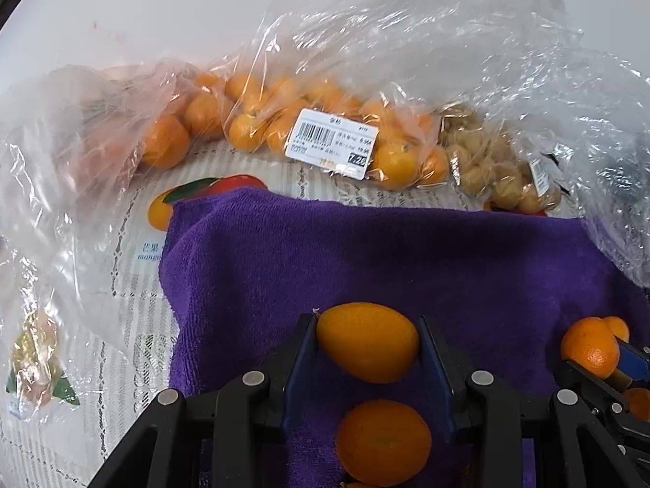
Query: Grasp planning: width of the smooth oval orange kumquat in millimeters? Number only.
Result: 41
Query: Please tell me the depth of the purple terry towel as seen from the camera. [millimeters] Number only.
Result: 158
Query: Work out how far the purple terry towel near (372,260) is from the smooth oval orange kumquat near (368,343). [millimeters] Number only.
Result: 63
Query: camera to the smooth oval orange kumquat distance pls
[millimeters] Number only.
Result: 101
